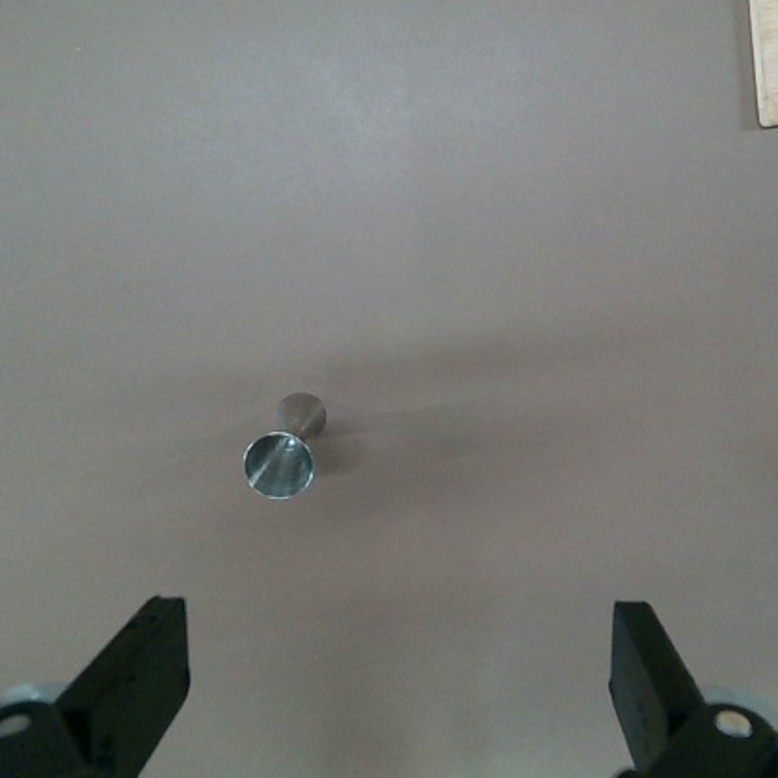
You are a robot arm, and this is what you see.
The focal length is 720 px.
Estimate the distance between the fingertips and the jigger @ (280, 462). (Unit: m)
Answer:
0.355m
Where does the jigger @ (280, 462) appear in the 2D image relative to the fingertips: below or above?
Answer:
above
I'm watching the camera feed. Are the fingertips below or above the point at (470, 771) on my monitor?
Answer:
above
